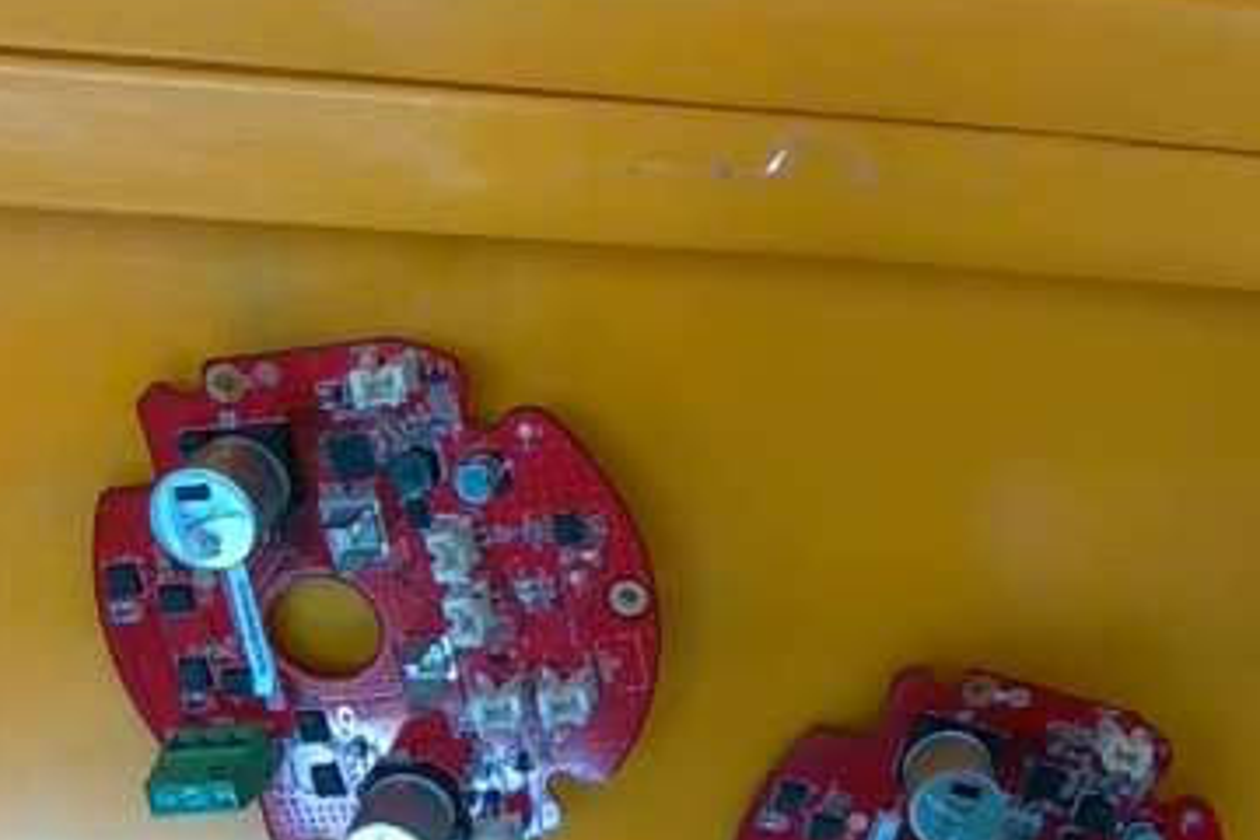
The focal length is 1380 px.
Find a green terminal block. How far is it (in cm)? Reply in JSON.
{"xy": [215, 768], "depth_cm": 22.0}
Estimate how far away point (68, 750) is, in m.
0.235
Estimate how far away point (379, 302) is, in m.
0.213
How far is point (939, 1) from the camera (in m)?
0.142
